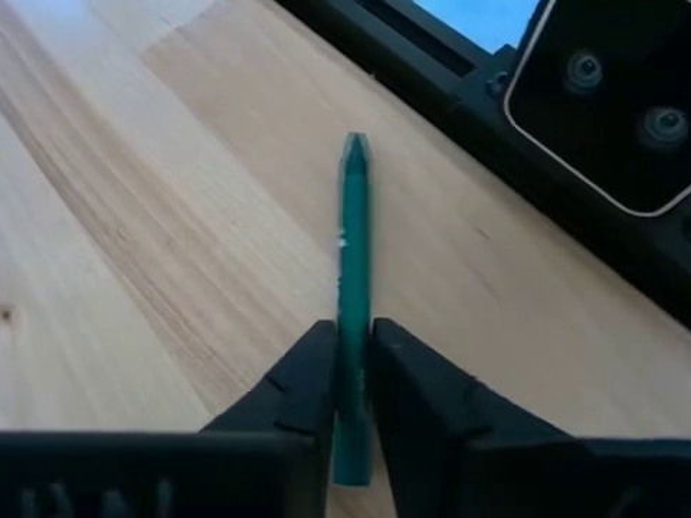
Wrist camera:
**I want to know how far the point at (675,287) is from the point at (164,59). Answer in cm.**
Roughly 15.4 centimetres in a straight line.

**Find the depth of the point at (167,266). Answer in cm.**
Close to 12.0 centimetres.

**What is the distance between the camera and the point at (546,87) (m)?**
It's roughly 0.098 metres from the lens.

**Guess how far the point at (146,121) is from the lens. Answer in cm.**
I'd say 13.8 centimetres.

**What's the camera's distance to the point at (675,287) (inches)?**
The camera is 4.3 inches from the point at (675,287).

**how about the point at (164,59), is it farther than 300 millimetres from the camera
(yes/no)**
No

